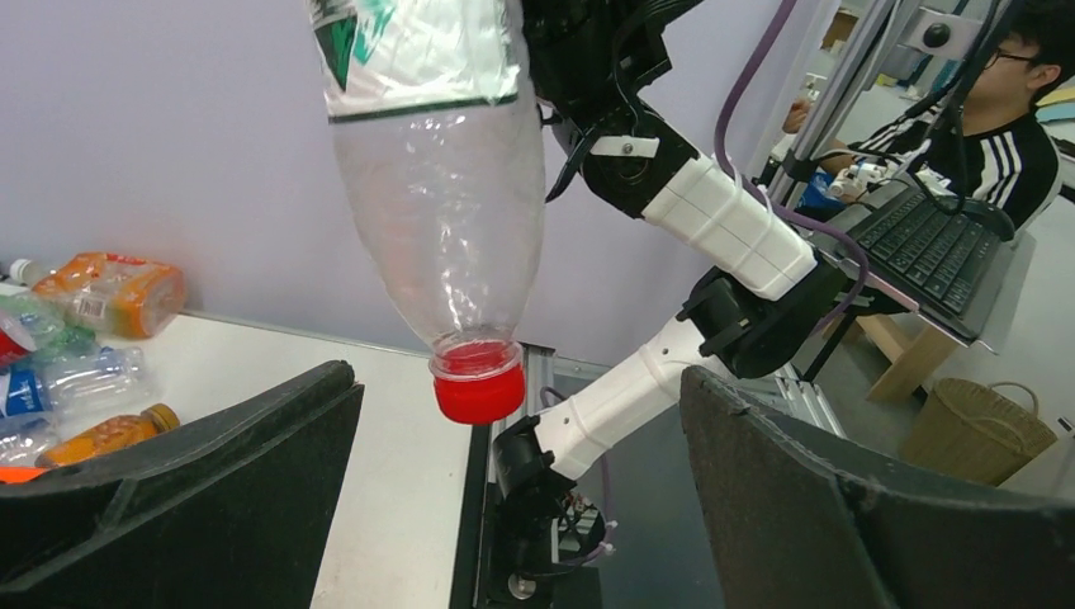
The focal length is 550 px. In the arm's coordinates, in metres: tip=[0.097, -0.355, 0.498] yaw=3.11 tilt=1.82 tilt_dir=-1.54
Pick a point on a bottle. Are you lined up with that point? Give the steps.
Bottle: pixel (431, 102)
Where the gripper would land if lowered straight down: below the picture
Error right in the picture ≈ -0.036 m
Error up in the picture ≈ 0.030 m
Picture right, in the arm's axes = (cos(yaw), sin(yaw)) = (cos(3.11), sin(3.11)) = (-1.000, 0.032)
Picture up, in the arm's axes = (-sin(yaw), cos(yaw)) = (-0.032, -1.000)
Move = error right · picture right + error up · picture up = -0.036 · (-1.000, 0.032) + 0.030 · (-0.032, -1.000) = (0.035, -0.031) m
Target = tip + move = (0.097, -0.355) + (0.035, -0.031) = (0.132, -0.386) m
Length of the move = √(0.035² + (-0.031)²) = 0.047 m
Lined up (within 0.02 m)? 0.047 ≥ 0.02, so no
